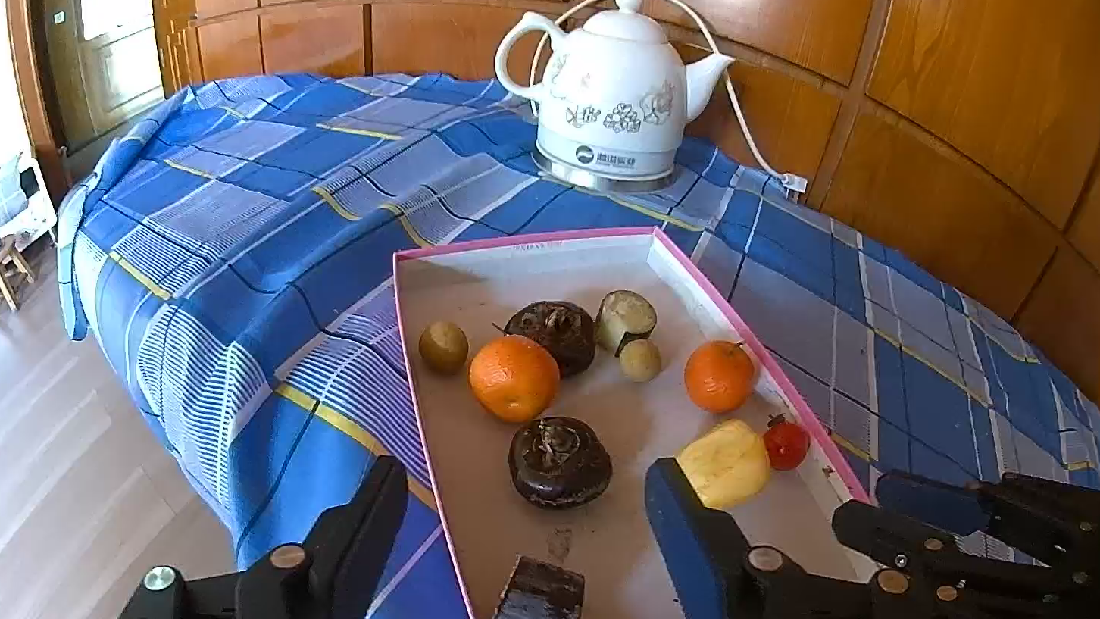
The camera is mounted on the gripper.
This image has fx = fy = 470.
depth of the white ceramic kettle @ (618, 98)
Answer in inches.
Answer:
around 14.5 in
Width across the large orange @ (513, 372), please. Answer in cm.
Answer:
around 4.0 cm
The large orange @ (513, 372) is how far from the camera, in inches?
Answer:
around 8.2 in
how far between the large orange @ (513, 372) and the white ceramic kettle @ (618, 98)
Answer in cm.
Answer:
around 29.5 cm
